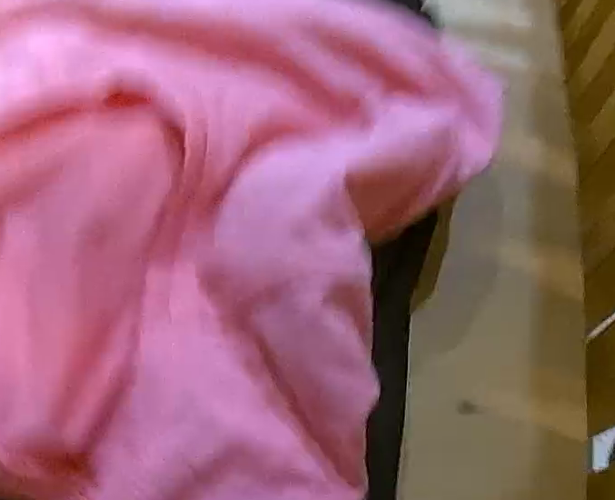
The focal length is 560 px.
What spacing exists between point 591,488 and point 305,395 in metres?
0.100

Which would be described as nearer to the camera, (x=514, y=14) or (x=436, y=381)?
(x=436, y=381)

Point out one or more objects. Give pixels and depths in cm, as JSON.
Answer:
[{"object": "pink shirt", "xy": [152, 257], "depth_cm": 14.7}]

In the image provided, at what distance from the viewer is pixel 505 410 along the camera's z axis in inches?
6.50

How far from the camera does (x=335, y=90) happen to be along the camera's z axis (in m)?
0.175

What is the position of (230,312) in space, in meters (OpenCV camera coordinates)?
(-0.019, 0.015, 0.139)

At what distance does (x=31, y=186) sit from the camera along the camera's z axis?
14.8 cm

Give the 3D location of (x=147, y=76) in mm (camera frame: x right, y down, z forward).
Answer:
(-52, -56, 166)

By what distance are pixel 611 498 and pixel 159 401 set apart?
0.435 ft

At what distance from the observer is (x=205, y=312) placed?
14.0 cm

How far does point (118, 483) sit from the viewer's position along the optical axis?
4.79 inches

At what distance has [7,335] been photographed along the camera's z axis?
0.426ft

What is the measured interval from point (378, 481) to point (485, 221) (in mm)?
109

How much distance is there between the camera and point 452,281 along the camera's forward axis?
19.0 cm

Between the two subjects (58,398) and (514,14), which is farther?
(514,14)

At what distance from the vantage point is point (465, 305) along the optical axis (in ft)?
0.607

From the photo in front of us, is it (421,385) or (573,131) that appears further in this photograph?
(573,131)

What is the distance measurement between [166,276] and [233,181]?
0.103ft
